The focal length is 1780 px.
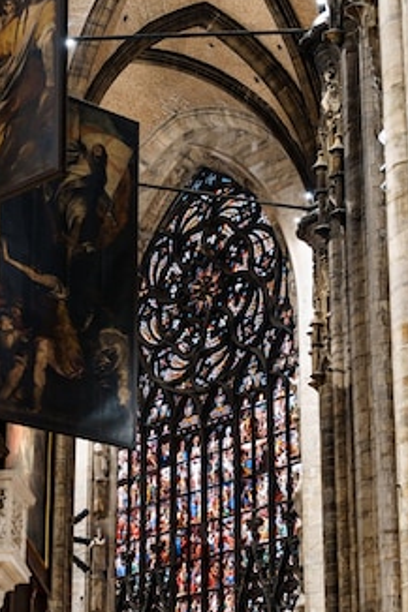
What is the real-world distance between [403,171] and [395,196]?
0.15 metres

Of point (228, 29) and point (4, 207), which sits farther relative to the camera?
point (228, 29)

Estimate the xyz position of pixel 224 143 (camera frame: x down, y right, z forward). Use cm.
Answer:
(-297, 38, 3238)

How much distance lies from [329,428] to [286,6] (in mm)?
9011

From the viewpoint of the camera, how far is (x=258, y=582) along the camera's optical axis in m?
28.8

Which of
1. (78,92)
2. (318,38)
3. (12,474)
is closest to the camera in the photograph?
(12,474)

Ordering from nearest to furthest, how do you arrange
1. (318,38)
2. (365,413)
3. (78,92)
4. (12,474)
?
(12,474), (365,413), (318,38), (78,92)

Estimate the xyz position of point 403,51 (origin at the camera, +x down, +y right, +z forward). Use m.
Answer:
(-1.50, 1.18, 10.47)

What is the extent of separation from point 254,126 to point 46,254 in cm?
1575

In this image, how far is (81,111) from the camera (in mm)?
16566

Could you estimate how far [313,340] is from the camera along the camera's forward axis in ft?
75.8

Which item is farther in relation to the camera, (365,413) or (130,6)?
(130,6)

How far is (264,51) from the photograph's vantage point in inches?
1133

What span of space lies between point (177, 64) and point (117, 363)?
15417 millimetres

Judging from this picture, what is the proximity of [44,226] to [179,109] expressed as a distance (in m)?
16.4

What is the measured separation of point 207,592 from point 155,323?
5.53 m

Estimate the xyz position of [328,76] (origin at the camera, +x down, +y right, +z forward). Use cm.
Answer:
(-282, 152, 2169)

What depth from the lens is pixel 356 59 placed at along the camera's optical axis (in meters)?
19.2

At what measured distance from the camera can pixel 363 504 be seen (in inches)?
688

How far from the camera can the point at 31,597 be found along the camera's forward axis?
67.4ft

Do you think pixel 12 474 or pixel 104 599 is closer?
pixel 12 474

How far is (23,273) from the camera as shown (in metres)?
16.1

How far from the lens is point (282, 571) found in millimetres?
28454
